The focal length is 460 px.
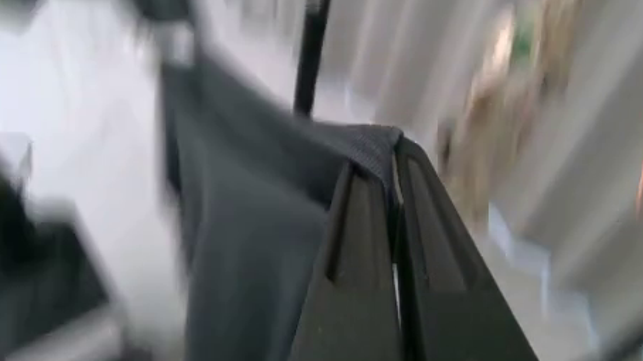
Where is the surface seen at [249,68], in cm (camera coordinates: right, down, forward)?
(-31.0, -49.1, 199.3)

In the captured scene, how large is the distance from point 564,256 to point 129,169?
1.349 meters

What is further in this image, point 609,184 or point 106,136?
point 106,136

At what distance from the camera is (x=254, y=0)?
212.2 cm

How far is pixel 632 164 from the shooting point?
3.439 ft

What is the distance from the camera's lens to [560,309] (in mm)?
1300

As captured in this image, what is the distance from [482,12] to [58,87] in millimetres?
1501

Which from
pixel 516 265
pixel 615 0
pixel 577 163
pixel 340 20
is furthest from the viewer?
pixel 340 20

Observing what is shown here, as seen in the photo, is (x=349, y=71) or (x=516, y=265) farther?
(x=349, y=71)

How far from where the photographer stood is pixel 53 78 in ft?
5.734

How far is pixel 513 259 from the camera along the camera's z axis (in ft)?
4.684

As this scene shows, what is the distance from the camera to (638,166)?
103.9 cm

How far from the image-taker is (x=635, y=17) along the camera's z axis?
942mm

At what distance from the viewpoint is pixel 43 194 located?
1.372 m

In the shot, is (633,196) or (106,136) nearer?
(633,196)

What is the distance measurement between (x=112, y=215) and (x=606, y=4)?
55.02 inches

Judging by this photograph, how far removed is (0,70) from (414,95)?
1543 mm

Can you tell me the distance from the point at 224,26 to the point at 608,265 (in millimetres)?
1889

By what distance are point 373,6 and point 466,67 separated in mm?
440

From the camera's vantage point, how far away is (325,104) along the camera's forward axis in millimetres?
1906

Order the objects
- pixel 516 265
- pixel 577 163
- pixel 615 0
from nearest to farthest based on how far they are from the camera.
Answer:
pixel 615 0
pixel 577 163
pixel 516 265

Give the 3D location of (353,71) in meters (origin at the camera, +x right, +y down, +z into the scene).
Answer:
(0.126, -0.430, 1.773)

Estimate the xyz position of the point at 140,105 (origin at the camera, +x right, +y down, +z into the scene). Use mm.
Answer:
(-660, -278, 1698)
